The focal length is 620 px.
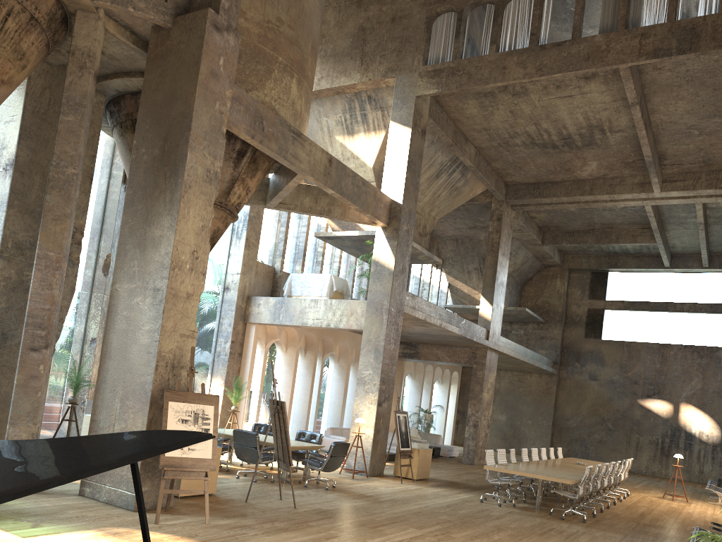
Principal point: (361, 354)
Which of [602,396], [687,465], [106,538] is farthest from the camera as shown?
[602,396]

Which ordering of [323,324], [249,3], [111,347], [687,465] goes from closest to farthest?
[111,347], [249,3], [323,324], [687,465]

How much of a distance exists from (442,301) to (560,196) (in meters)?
8.99

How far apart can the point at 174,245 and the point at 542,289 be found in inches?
936

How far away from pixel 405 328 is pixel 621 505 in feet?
23.9

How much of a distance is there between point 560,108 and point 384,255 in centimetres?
583

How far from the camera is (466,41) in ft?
46.5

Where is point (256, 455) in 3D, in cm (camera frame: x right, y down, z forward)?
(-185, 178, 1095)

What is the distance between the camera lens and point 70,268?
411 inches

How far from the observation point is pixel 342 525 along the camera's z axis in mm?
8366

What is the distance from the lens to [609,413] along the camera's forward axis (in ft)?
88.9

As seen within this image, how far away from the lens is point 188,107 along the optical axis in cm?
797

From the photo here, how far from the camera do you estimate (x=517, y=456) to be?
27.0 metres

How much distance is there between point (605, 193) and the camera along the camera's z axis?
62.5 ft

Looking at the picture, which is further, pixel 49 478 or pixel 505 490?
pixel 505 490

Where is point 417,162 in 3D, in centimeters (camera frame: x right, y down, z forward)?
(132, -453, 1462)

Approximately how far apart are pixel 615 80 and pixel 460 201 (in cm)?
712

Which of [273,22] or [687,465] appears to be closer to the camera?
[273,22]

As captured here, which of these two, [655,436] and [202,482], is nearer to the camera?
[202,482]

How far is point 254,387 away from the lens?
53.6 m

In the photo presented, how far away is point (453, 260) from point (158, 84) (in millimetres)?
19771

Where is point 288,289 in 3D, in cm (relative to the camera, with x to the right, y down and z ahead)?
(-197, -176, 1675)

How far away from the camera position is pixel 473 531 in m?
9.09
